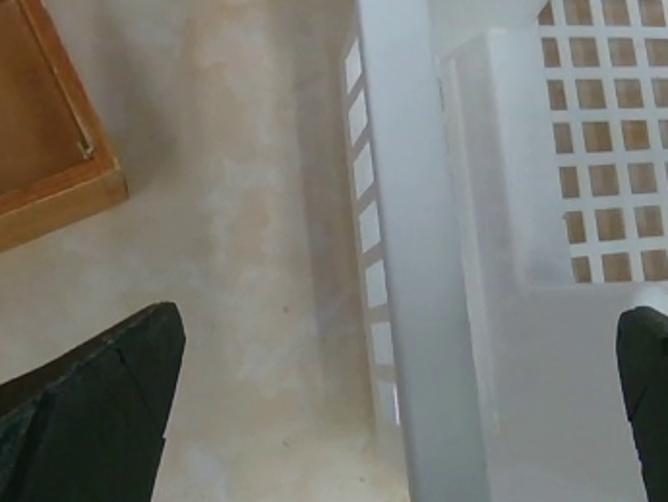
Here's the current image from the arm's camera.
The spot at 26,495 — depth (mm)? About 95 mm.
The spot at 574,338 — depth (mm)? About 295 mm.
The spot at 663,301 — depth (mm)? About 275 mm.
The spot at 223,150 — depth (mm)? About 303 mm.
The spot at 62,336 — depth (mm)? About 282 mm.
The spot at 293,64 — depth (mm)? About 314 mm.
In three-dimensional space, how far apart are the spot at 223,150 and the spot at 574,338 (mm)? About 158 mm.
